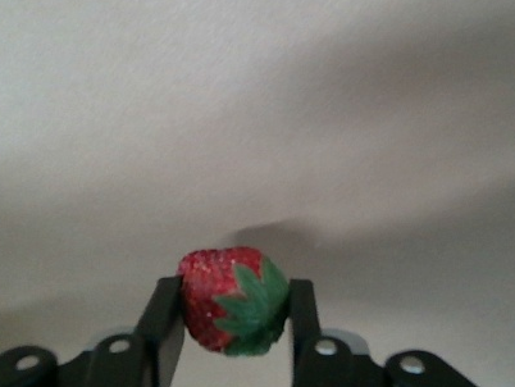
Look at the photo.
object width the strawberry seen at (235, 291): 0.03 meters
